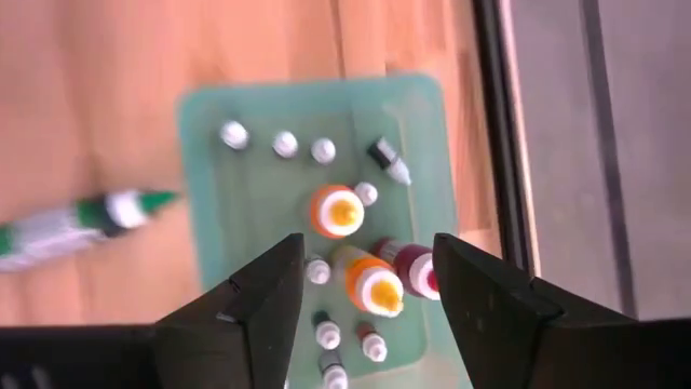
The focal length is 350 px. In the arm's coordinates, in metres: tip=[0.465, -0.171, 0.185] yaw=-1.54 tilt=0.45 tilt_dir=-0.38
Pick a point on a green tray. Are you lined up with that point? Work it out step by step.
Green tray: pixel (416, 130)
Spot straight below the gripper: (330, 234)
Gap right in the image ~ 0.093 m
Gap up in the image ~ 0.088 m
Image right, in the arm's axes = (cos(yaw), sin(yaw)) = (cos(-1.54), sin(-1.54)) = (0.031, -1.000)
Image up, in the arm's axes = (-sin(yaw), cos(yaw)) = (1.000, 0.031)
Move = gap right * image right + gap up * image up = 0.093 * (0.031, -1.000) + 0.088 * (1.000, 0.031) = (0.091, -0.090) m
New position = tip + move = (0.465, -0.171) + (0.091, -0.090) = (0.556, -0.261) m
Length of the move = sqrt(0.091**2 + (-0.090)**2) = 0.128 m
Lined up (within 0.02 m)? 0.128 >= 0.02, so no
